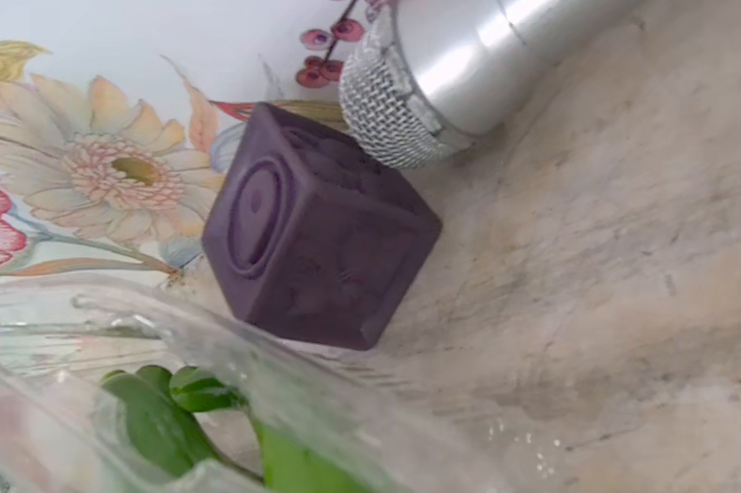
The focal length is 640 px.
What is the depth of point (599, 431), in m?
0.164
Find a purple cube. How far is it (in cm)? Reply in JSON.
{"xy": [322, 233], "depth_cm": 19.7}
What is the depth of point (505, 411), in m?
0.188
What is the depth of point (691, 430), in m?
0.147
